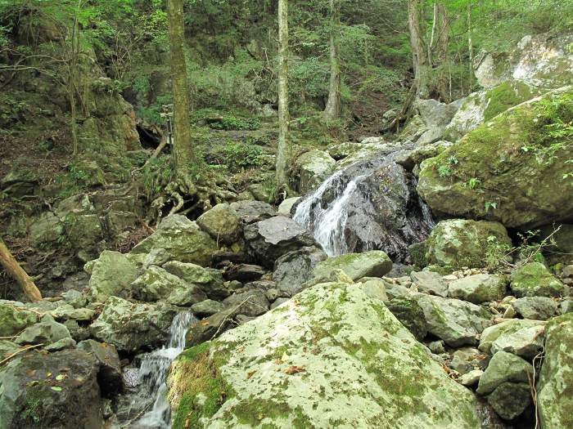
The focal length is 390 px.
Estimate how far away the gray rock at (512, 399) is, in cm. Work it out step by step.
Opposite edges: (495, 412), (527, 384)
Actual size ≈ 29.8 cm
Apparent size = sqrt((527 - 495)^2 + (412 - 384)^2) = 43 px
Distance = focal length * actual size / apparent size = 390 * 29.8 / 43 = 270.3 cm
